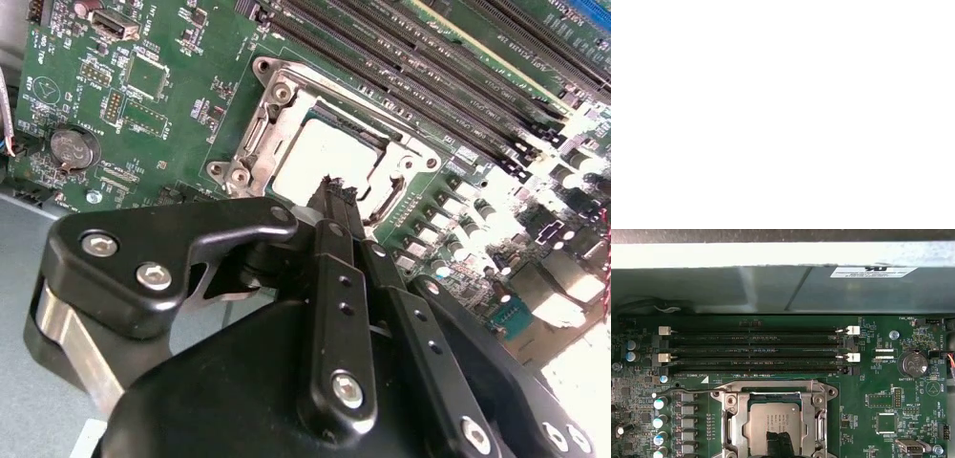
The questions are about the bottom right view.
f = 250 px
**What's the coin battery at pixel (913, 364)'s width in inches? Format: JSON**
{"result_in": 0.9}

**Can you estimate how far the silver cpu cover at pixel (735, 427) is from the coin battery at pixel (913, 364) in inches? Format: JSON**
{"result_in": 5.9}

